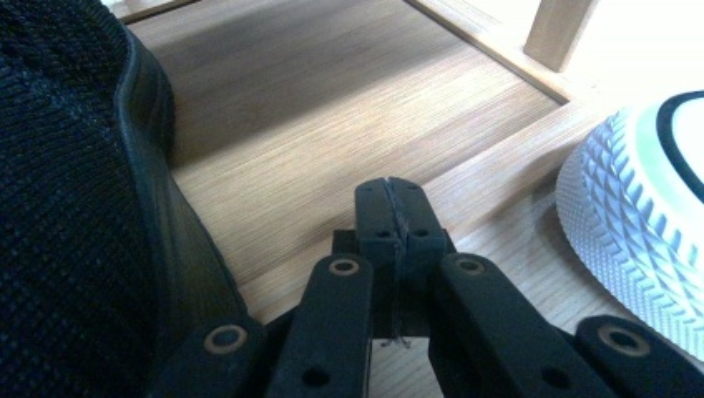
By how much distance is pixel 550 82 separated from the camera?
15.1 cm

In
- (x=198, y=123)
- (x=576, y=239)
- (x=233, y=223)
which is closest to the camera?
(x=576, y=239)

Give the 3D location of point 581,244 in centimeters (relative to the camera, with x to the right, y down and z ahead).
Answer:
(6.3, 1.2, 9.7)

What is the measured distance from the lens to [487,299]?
6.1 centimetres

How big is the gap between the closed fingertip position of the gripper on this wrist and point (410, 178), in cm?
2.7

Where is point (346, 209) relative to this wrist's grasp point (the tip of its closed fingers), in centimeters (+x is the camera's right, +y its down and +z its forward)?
(-1.2, -0.4, 1.3)

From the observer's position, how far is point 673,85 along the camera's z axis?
0.16 metres

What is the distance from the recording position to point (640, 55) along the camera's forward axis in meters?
0.17

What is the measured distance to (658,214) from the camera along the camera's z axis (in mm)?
79

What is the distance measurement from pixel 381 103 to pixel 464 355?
117mm

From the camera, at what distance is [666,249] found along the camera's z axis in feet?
0.26

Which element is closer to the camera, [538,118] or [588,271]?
[588,271]

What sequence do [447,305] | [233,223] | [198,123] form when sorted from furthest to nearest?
1. [198,123]
2. [233,223]
3. [447,305]

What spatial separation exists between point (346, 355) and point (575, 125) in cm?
13.3

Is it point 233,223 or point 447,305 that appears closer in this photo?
point 447,305

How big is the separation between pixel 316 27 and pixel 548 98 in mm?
122

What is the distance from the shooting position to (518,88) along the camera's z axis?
0.511 ft

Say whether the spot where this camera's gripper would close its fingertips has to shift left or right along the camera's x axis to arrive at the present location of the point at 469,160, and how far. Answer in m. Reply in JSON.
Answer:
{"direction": "right", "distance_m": 0.033}

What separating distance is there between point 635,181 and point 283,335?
0.09 metres

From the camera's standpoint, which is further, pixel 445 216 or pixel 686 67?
pixel 686 67

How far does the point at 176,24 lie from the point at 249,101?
3.46 inches

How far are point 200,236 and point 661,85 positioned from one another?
201mm

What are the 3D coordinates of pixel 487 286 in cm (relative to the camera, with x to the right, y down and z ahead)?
(2.4, 1.6, 6.5)

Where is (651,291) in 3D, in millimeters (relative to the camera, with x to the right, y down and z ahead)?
(70, 21, 84)

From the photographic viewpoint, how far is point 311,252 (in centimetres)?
11.5

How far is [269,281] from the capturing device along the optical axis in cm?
11.0

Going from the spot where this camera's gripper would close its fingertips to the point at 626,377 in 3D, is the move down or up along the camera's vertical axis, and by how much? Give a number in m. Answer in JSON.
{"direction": "down", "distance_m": 0.016}
